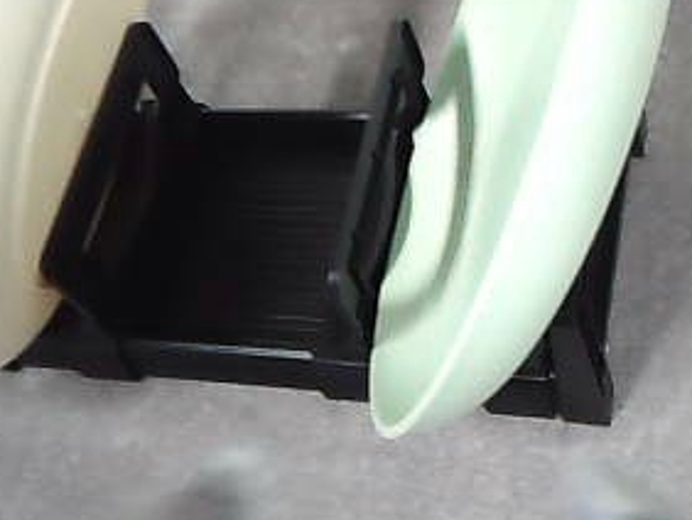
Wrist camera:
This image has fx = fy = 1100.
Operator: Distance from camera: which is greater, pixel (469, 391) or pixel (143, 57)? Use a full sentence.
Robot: When pixel (469, 391) and pixel (143, 57) are compared by camera distance, the farther is pixel (143, 57).
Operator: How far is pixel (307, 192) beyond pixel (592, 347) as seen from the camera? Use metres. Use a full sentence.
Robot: The depth gap between pixel (592, 347) and the farther pixel (307, 192) is 0.115 meters.
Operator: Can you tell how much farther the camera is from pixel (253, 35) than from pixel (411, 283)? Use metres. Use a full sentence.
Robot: The range offset of pixel (253, 35) beyond pixel (411, 283) is 0.110 meters.
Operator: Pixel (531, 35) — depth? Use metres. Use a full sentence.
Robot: The depth of pixel (531, 35) is 0.377 meters.
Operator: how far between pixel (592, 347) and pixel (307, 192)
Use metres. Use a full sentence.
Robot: From pixel (592, 347) to pixel (307, 192) it is 0.155 meters.
